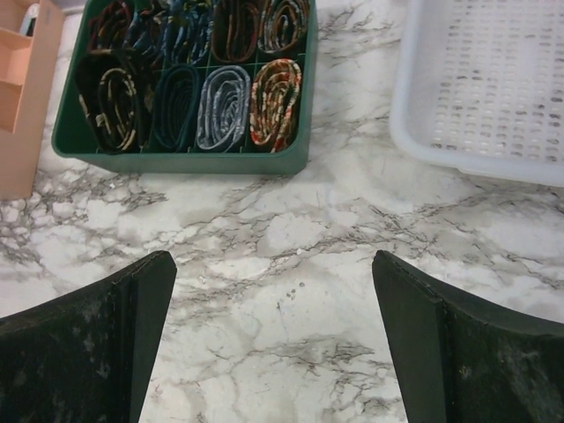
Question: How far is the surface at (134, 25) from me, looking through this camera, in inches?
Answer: The depth is 16.8 inches.

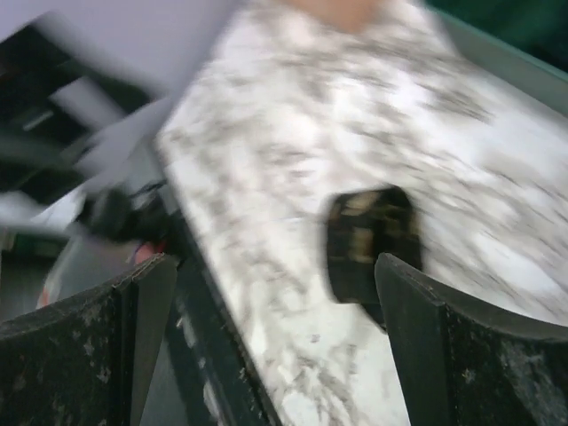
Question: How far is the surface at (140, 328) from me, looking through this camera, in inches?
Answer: The depth is 4.5 inches.

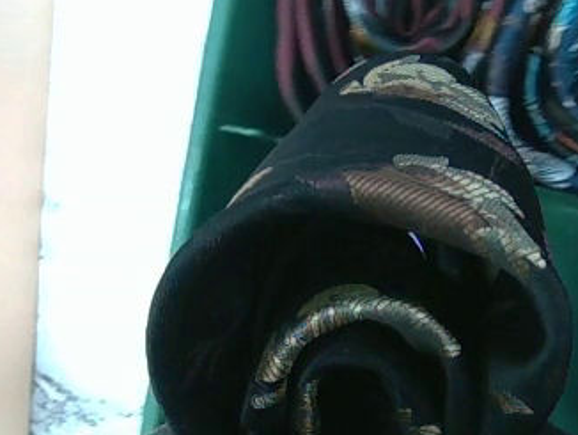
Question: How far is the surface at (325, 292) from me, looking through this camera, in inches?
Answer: The depth is 3.6 inches.

